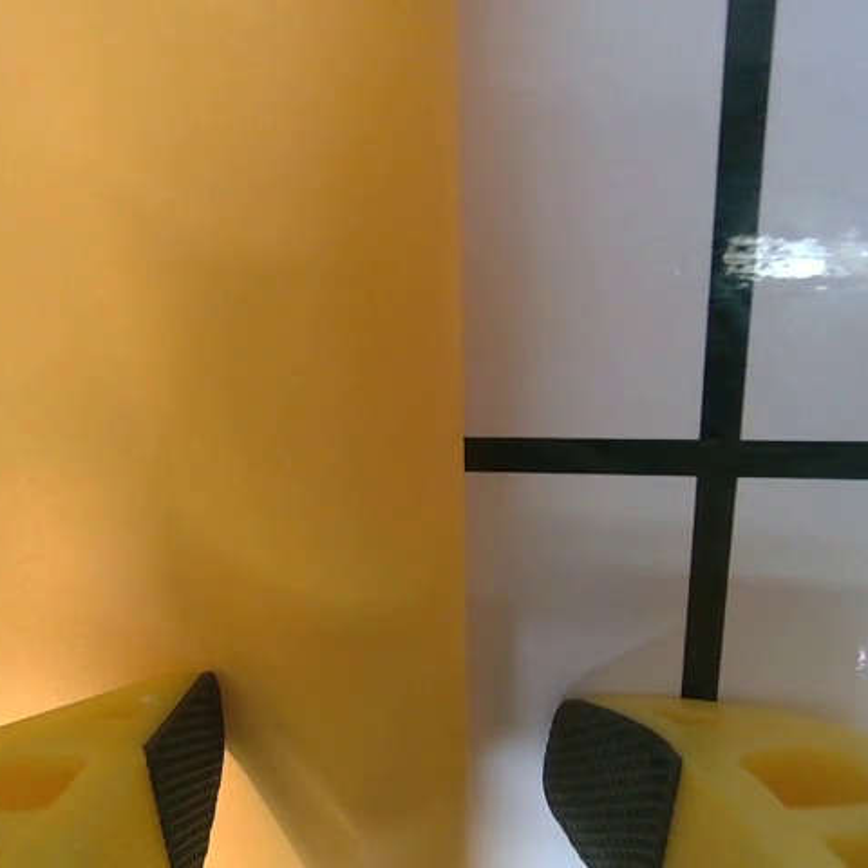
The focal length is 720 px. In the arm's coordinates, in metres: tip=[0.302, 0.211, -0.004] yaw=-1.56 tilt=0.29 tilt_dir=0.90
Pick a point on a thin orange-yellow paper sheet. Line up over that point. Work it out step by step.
Thin orange-yellow paper sheet: pixel (136, 243)
Where the gripper would land: (407, 705)
Gap right in the image: about -0.023 m
Gap up in the image: about 0.059 m
Image right, in the arm's axes = (cos(yaw), sin(yaw)) = (cos(-1.56), sin(-1.56)) = (0.011, -1.000)
Image up, in the arm's axes = (-sin(yaw), cos(yaw)) = (1.000, 0.011)
Move = gap right * image right + gap up * image up = -0.023 * (0.011, -1.000) + 0.059 * (1.000, 0.011) = (0.059, 0.024) m
Goal = tip + move = (0.302, 0.211) + (0.059, 0.024) = (0.361, 0.235) m
Distance to move = sqrt(0.059^2 + 0.024^2) = 0.064 m
Lined up before moving (within 0.02 m)? 0.064 >= 0.02, so no
